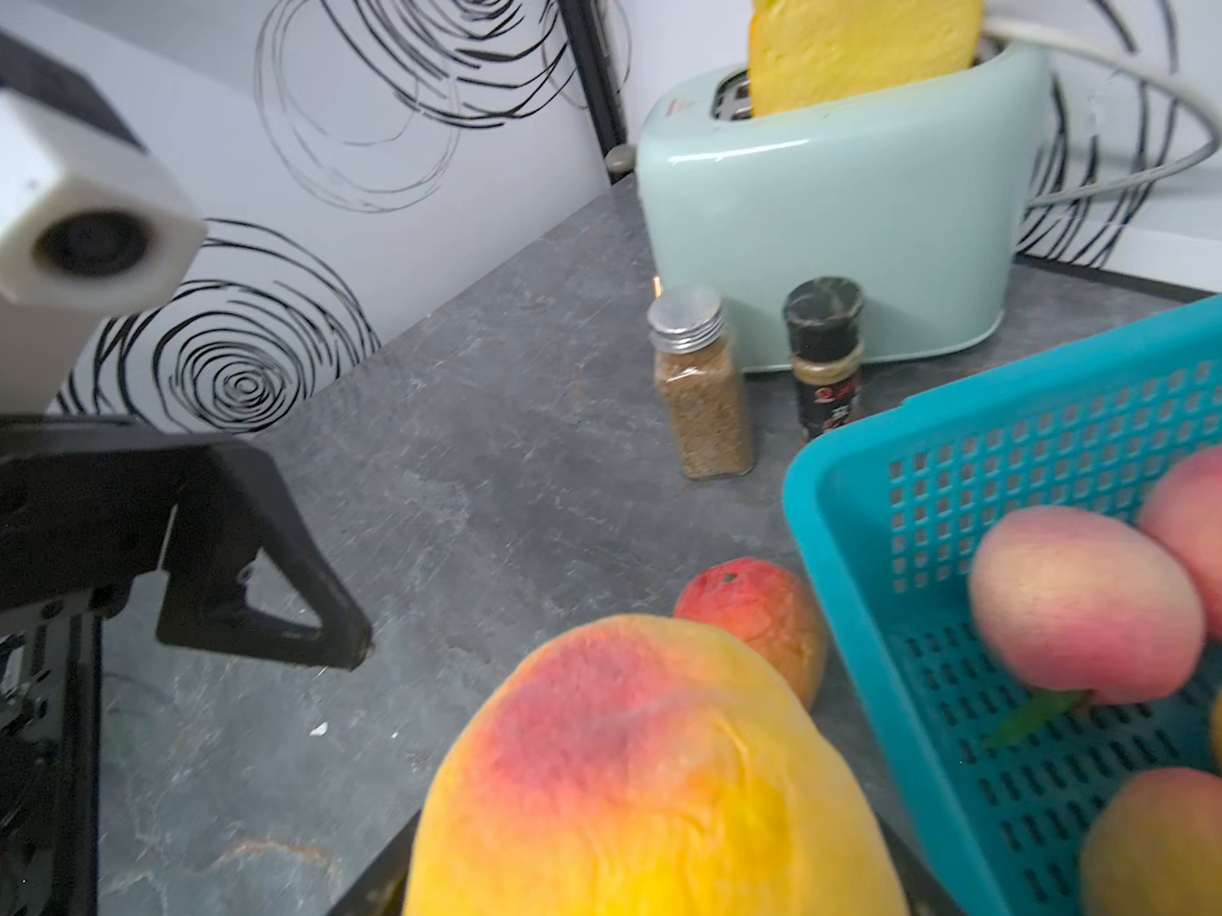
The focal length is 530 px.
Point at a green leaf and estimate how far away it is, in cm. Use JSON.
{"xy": [1050, 702], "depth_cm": 20.4}
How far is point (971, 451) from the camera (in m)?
0.229
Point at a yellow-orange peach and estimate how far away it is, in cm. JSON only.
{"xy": [648, 807], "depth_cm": 5.8}
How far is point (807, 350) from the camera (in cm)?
28.6
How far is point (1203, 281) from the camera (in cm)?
36.9
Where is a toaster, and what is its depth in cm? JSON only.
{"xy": [875, 189], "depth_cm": 28.9}
